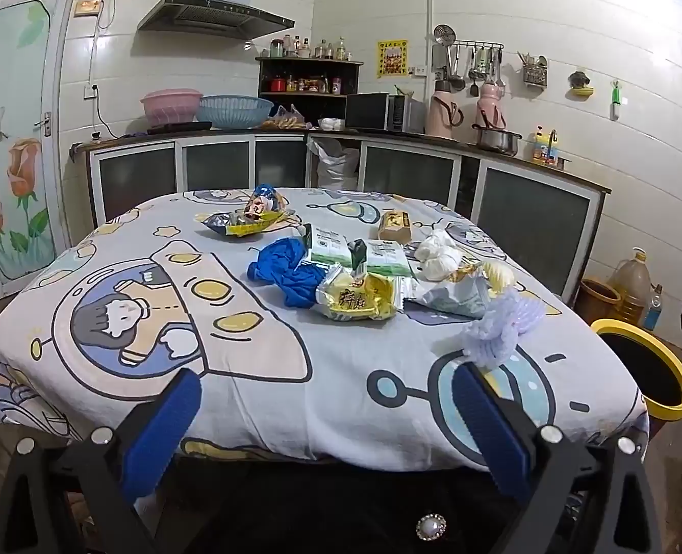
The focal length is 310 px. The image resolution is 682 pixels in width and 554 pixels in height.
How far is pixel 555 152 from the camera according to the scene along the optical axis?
1425 millimetres

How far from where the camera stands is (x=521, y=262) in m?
1.356

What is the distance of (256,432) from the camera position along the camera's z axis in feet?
0.623

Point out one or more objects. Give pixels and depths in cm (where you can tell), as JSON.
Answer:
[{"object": "small yellow box", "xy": [396, 226], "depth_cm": 49.5}, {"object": "table", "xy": [276, 394], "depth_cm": 21.0}, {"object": "yellow snack wrapper", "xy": [357, 297], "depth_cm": 30.0}, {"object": "purple foam net", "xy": [500, 325]}, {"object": "silver wrapper", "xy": [454, 292], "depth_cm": 32.0}, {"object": "crumpled blue cloth", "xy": [286, 271], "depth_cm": 33.2}]

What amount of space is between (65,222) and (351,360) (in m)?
2.055

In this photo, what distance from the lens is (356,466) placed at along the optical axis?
191mm

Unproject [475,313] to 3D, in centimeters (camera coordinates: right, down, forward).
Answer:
(14.8, 4.0, 32.2)

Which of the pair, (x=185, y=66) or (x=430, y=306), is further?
(x=185, y=66)

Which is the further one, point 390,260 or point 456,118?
point 456,118

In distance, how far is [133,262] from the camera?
37.1 centimetres

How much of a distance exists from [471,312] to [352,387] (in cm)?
17.4

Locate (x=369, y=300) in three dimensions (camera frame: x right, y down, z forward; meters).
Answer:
(0.027, 0.023, 0.299)

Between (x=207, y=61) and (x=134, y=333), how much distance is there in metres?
2.265

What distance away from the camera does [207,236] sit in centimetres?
49.1

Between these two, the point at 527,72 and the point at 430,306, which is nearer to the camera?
the point at 430,306

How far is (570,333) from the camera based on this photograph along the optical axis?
0.308m

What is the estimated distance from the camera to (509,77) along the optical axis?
1476 millimetres

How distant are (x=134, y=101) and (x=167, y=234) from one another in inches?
67.12
